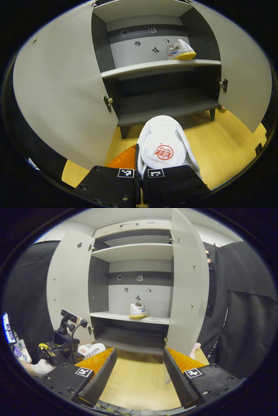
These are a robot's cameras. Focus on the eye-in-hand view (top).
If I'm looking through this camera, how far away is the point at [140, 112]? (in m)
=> 0.361
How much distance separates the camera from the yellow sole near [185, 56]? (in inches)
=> 7.9
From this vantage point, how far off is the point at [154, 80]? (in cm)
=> 50.0
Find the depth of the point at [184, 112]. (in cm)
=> 29.8
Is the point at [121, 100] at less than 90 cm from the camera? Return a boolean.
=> true
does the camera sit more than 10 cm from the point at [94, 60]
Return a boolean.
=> true
